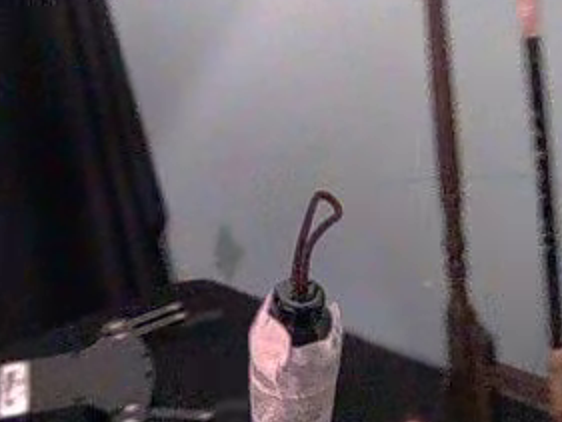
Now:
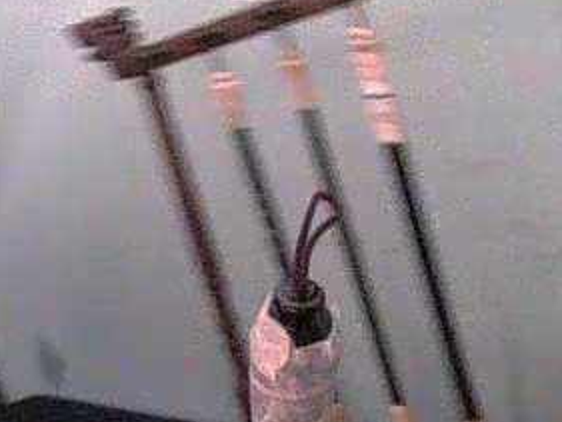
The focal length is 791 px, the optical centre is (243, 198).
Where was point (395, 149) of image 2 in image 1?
out of view
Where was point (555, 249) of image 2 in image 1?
out of view
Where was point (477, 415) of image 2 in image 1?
out of view
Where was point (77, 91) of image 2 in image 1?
out of view
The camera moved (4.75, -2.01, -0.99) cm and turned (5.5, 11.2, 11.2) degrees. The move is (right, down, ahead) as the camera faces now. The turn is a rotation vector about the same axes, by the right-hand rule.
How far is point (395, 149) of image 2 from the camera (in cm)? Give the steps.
Same point in image 1: out of view, so can't triangulate
Depth ≈ 33.4 cm
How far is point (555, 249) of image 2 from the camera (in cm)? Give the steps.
Same point in image 1: out of view, so can't triangulate
Depth ≈ 44.8 cm
